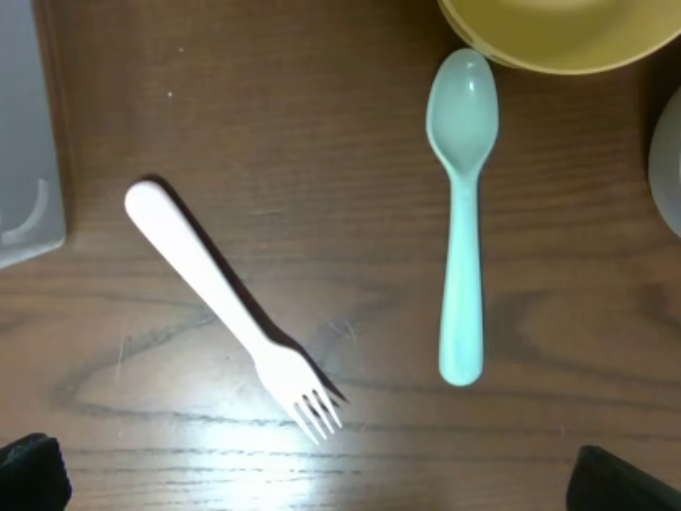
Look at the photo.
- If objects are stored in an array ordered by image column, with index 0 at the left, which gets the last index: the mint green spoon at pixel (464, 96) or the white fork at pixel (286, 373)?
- The mint green spoon
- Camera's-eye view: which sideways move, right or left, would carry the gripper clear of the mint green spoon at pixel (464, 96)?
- Left
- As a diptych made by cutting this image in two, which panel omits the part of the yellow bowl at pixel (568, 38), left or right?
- Left
